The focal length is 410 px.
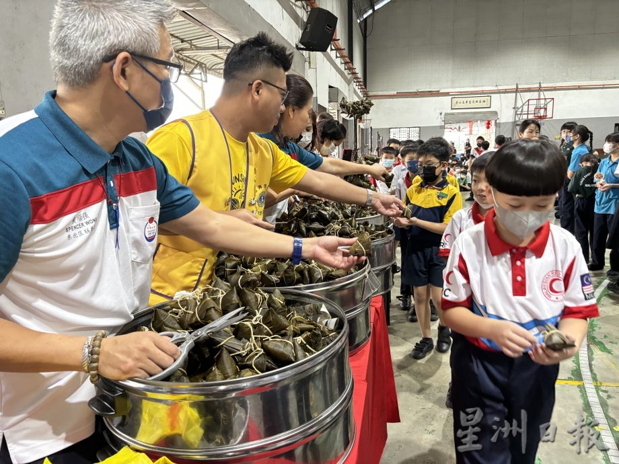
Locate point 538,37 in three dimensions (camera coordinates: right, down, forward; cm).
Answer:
(919, -781, 1648)

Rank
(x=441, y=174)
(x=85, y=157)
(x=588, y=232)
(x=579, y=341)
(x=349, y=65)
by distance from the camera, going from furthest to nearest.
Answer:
(x=349, y=65)
(x=588, y=232)
(x=441, y=174)
(x=579, y=341)
(x=85, y=157)

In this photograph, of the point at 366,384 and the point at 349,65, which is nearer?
the point at 366,384

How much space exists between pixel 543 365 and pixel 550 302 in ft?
0.71

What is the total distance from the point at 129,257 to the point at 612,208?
232 inches

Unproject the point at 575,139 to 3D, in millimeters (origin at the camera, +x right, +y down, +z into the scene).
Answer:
(4002, -1391, 6180)

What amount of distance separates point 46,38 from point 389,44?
18331mm

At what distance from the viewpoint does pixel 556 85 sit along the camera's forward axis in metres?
16.5

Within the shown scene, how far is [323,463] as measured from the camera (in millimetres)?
840

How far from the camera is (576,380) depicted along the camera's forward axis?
296 cm

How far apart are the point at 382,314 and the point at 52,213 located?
5.49ft

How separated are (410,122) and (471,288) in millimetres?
18068

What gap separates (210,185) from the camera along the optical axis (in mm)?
1551

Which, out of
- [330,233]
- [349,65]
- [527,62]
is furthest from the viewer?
[527,62]

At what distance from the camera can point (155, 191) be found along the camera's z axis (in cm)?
108

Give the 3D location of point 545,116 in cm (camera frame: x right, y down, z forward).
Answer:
(957, -470, 1662)

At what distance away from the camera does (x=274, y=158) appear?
2.02 metres

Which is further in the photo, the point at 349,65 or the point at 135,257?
the point at 349,65

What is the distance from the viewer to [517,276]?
130 cm

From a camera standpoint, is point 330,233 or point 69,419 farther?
point 330,233

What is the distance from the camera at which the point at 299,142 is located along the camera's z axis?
369 centimetres

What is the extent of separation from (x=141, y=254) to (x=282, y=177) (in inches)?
44.9

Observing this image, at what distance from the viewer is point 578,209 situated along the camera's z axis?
19.1 ft
